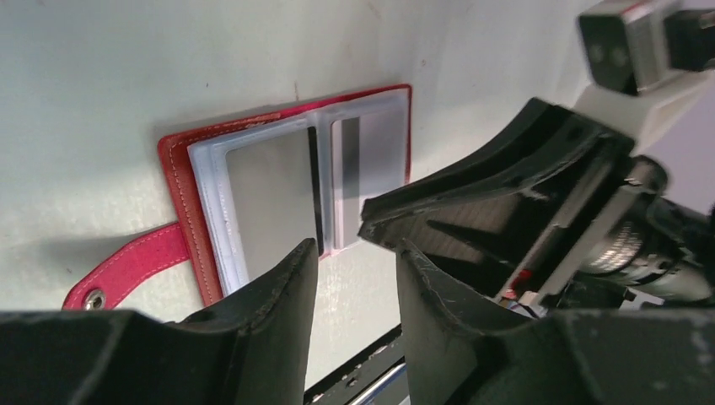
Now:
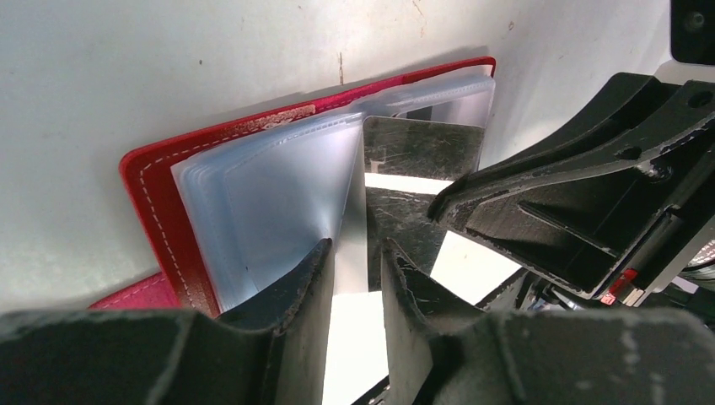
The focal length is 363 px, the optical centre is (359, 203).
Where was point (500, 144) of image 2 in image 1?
[431, 151]
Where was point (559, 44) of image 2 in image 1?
[469, 75]
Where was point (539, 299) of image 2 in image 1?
hidden
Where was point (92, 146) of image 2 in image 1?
[143, 132]
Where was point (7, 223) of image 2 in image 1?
[94, 176]
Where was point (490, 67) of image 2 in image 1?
[407, 92]
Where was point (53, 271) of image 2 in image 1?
[114, 212]
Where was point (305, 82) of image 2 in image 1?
[272, 98]
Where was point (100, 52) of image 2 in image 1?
[153, 78]
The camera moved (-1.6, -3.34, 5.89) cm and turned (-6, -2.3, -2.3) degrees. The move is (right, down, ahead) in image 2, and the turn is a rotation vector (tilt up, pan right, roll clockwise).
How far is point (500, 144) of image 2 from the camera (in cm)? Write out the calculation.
Match in image 1: (431, 151)
Lens distortion: small
Without the rotation = (431, 151) rotated by (6, 2.3, 2.3) degrees = (451, 114)
Shift in x = 451 − 500 = -49 px
Pixels from centre = 451 − 359 = 92 px
Depth = (focal length × move right − pixels from centre × move ahead) ÷ shift = (363 × (-1.6) − 92 × 5.89) ÷ (-49) = (-580.8 − 541.88) ÷ (-49) = -1122.68 ÷ (-49) = 22.9 cm
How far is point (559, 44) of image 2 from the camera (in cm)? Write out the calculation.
Match in image 1: (469, 75)
Lens distortion: small
Without the rotation = (469, 75) rotated by (6, 2.3, 2.3) degrees = (497, 34)
Shift in x = 497 − 559 = -62 px
Pixels from centre = 497 − 359 = 138 px
Depth = (focal length × move right − pixels from centre × move ahead) ÷ shift = (363 × (-1.6) − 138 × 5.89) ÷ (-62) = (-580.8 − 812.82) ÷ (-62) = -1393.62 ÷ (-62) = 22.5 cm
